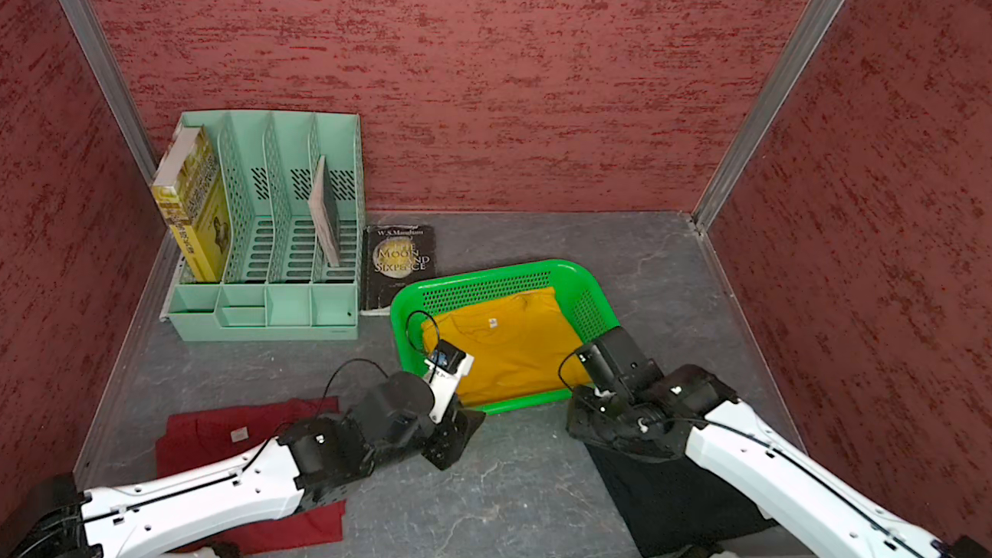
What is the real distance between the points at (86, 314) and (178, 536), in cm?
61.6
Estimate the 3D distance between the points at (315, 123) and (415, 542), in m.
0.722
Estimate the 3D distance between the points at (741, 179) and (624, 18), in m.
0.450
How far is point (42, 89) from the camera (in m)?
0.834
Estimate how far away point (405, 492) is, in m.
0.854
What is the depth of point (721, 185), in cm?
117.6
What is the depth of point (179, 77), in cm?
100.6
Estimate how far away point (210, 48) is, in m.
0.968
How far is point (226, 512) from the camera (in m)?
0.489
